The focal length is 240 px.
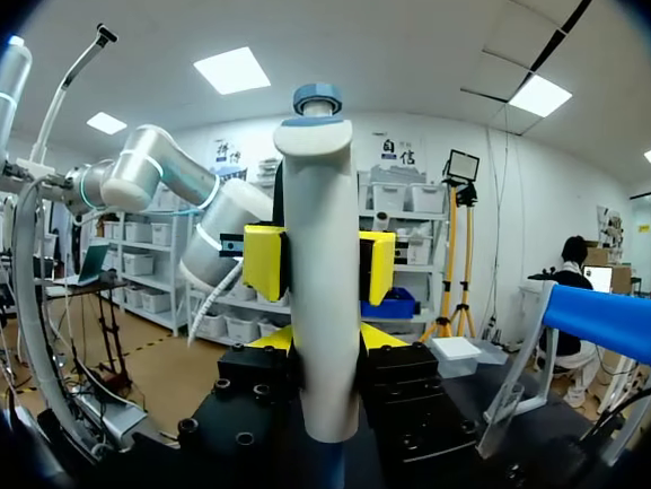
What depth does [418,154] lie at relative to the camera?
7.533 ft

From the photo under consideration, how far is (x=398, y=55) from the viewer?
4.728 feet

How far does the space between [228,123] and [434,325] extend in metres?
3.228

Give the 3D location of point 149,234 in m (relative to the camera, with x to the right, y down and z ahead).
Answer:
(-2.241, -0.114, 2.427)

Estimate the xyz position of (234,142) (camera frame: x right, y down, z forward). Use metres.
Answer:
(-1.141, -1.253, 2.615)

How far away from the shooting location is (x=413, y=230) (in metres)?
1.663

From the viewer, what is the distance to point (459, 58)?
4.137ft

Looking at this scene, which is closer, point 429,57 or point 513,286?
point 429,57

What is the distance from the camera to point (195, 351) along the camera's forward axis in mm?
1844

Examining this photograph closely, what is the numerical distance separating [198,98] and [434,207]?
9.026 feet

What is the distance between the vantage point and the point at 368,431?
31.0 centimetres

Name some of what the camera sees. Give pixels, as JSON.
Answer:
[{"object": "pipette", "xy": [322, 258]}]

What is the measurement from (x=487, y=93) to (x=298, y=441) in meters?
2.767

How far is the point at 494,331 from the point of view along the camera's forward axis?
2070mm

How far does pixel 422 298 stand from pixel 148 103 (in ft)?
12.843

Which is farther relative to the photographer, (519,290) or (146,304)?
(146,304)

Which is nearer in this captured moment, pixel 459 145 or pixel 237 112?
pixel 459 145

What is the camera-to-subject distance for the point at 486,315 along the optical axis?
2.117m
